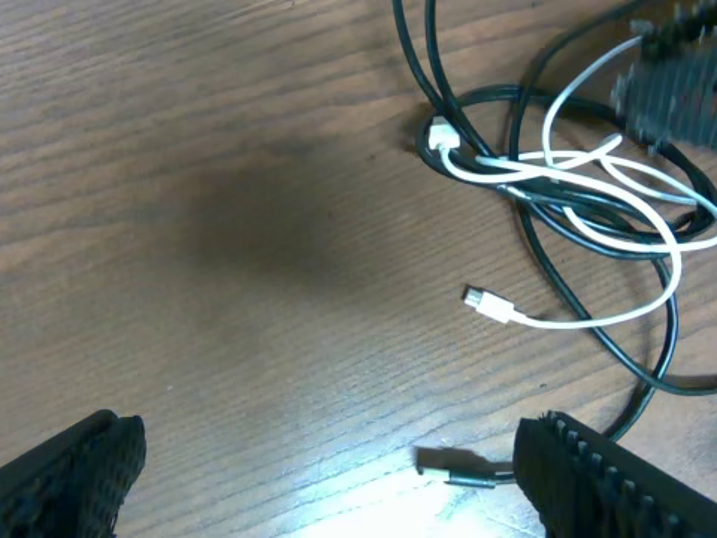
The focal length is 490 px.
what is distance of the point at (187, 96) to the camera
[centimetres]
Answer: That's 25.6 centimetres.
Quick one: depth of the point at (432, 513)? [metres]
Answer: Depth: 0.231 metres.
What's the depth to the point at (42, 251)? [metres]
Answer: Close to 0.237 metres.
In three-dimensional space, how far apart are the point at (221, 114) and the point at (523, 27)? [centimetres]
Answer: Looks like 17.5 centimetres.
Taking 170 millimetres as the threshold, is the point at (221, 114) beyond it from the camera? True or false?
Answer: true
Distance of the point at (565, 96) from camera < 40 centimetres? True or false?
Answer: true
